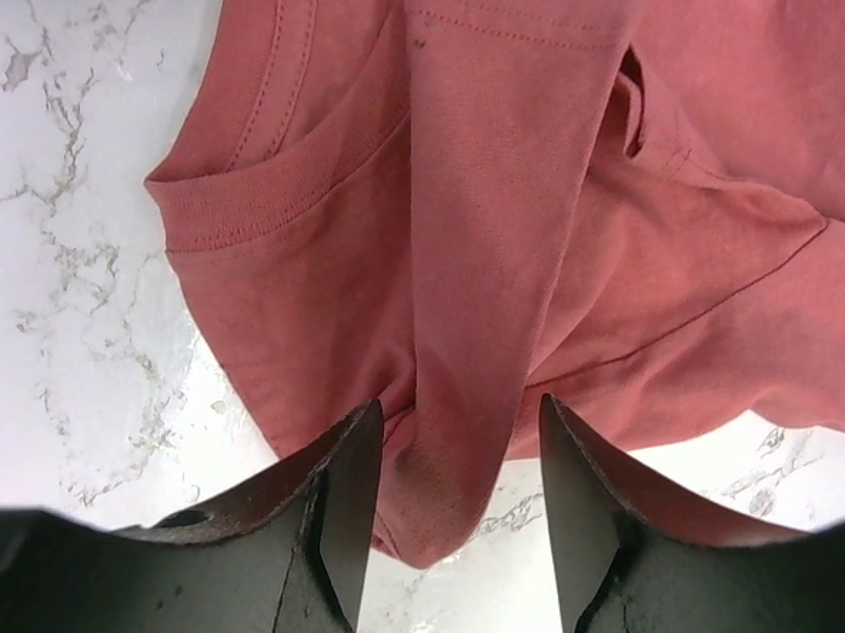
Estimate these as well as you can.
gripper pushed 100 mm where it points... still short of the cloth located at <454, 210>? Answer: no
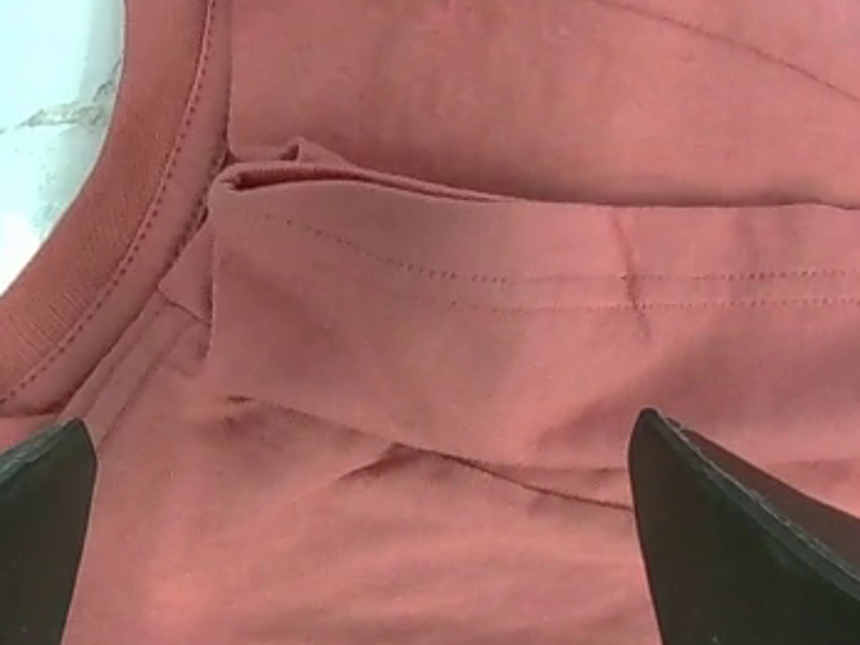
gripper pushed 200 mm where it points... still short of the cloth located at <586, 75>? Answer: no
